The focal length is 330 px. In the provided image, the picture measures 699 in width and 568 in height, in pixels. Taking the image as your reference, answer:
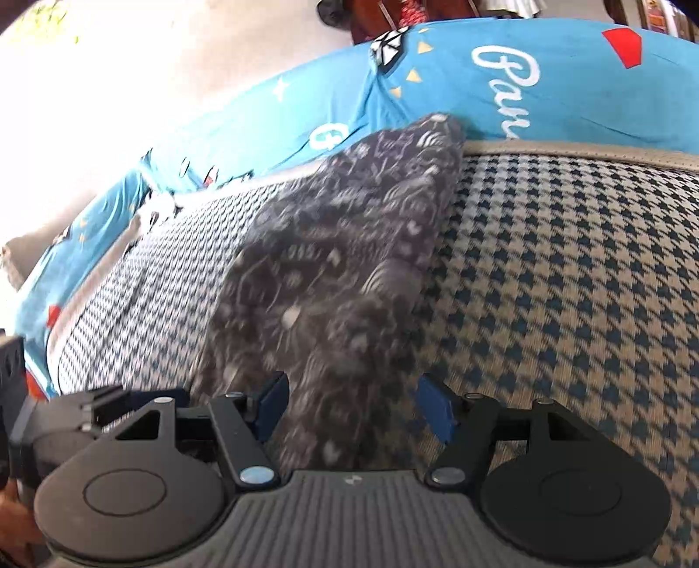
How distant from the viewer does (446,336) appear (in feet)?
0.752

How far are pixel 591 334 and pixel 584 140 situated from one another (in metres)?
0.280

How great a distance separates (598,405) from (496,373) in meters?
0.074

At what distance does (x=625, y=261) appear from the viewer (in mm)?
193

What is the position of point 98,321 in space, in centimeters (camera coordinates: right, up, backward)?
(-48.3, -3.5, -48.5)

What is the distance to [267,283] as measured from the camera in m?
0.272

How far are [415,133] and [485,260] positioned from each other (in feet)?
0.520

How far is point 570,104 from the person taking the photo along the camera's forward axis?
0.276 m

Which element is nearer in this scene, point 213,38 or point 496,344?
point 496,344

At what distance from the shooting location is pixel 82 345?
46.2 cm

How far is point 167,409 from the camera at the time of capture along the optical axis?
0.250ft

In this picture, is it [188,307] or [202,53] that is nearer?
[188,307]

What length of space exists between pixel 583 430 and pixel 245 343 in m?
0.244

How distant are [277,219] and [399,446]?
0.753ft

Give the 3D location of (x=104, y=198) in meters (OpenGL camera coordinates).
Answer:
(-0.640, 0.272, -0.632)

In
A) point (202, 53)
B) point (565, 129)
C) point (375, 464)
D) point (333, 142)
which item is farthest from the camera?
point (202, 53)

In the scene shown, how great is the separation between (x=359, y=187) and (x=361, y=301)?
0.457 ft

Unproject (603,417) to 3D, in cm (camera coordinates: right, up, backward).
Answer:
(15.1, -6.8, -14.4)

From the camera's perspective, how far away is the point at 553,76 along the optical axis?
0.876 ft

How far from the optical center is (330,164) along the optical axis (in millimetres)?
329

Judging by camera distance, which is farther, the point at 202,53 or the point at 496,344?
the point at 202,53

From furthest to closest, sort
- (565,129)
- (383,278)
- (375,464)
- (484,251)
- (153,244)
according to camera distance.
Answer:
(153,244) → (565,129) → (484,251) → (383,278) → (375,464)

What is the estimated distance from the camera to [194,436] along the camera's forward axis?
79 mm
